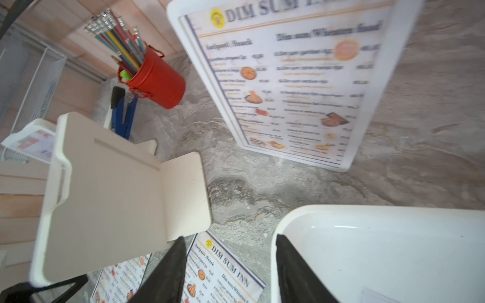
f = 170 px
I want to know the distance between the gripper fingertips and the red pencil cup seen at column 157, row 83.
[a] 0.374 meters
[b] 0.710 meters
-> a
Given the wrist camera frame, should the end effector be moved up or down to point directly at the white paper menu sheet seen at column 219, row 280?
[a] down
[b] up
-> a
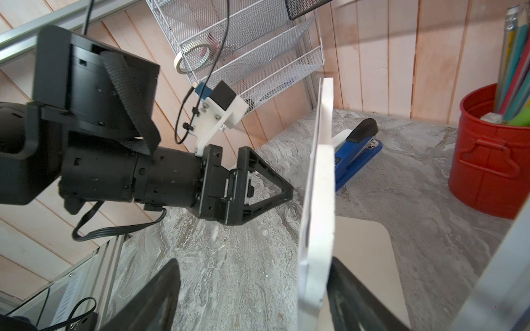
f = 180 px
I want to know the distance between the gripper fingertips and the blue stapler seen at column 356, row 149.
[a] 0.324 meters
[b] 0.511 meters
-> a
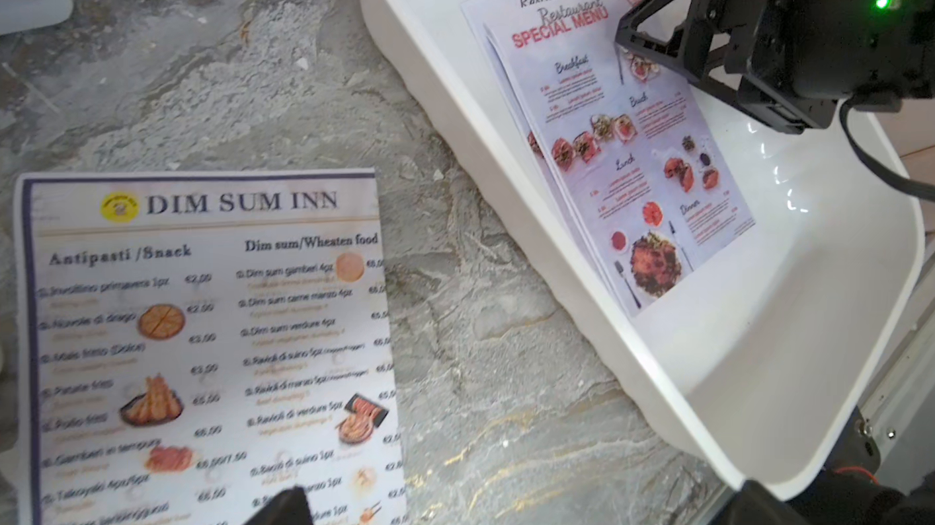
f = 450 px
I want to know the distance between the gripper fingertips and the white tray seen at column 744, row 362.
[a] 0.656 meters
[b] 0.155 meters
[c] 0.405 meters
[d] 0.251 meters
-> d
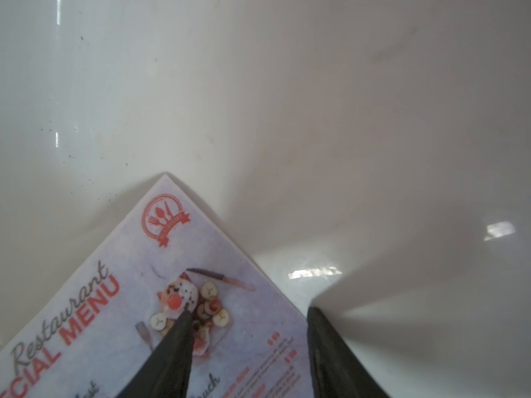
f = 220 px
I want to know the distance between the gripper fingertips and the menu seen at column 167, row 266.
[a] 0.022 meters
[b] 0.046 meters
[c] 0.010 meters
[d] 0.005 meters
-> b
